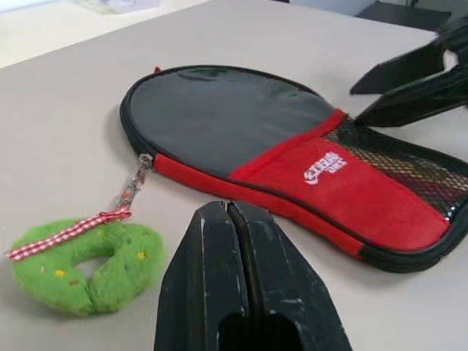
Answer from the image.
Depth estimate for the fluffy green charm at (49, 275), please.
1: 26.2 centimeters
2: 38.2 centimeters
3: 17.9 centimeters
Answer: 3: 17.9 centimeters
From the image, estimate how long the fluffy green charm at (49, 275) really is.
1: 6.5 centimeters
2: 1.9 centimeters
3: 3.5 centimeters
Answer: 1: 6.5 centimeters
